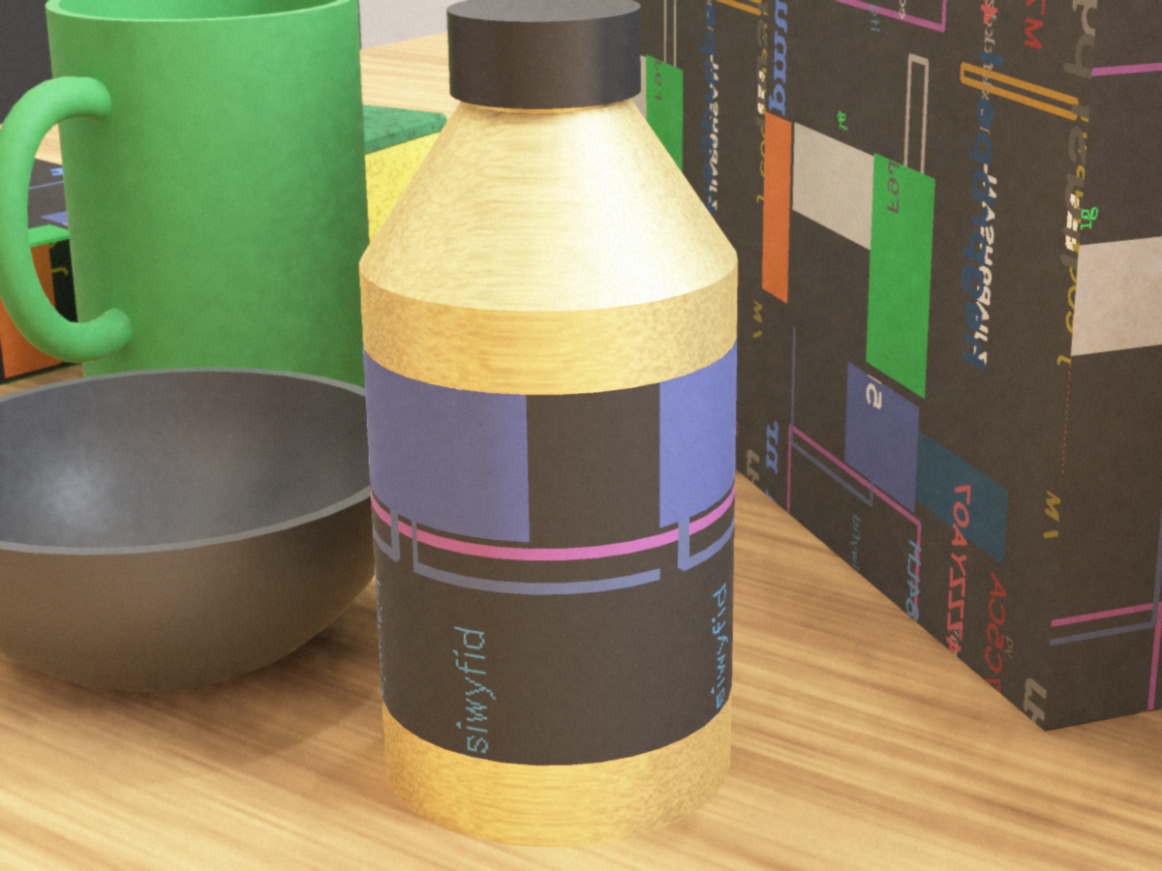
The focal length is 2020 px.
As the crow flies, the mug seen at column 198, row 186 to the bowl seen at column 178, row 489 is 0.097 meters.
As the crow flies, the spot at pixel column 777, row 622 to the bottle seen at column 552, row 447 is 0.117 meters.
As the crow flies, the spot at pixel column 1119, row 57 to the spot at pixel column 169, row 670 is 0.194 meters.
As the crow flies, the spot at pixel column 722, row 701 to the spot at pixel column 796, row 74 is 0.149 meters.
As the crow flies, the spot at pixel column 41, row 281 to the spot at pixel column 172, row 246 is 0.070 meters.
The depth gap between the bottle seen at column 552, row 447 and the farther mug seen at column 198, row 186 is 0.193 meters.
